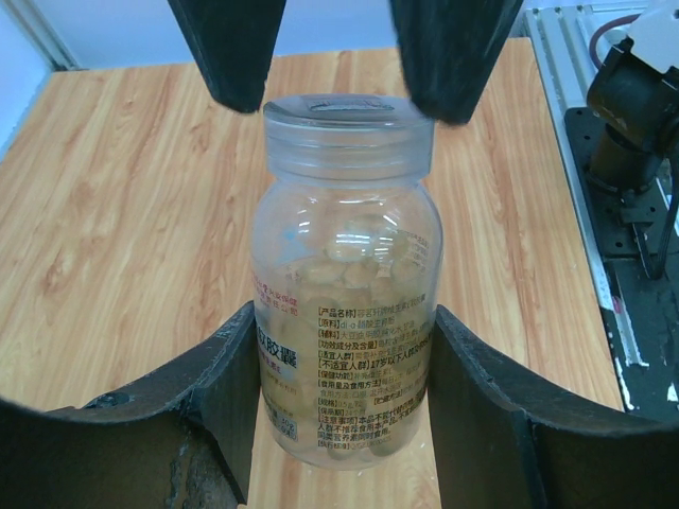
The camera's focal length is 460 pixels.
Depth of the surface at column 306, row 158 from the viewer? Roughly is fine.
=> 9 cm
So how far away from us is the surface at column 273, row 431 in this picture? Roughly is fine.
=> 13 cm
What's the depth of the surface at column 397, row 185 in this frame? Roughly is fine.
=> 10 cm
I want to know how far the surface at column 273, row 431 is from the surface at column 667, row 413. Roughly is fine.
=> 36 cm
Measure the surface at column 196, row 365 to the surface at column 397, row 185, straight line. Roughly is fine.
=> 6 cm
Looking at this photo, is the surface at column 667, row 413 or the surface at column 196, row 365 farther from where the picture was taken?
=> the surface at column 667, row 413
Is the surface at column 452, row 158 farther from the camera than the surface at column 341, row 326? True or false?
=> true
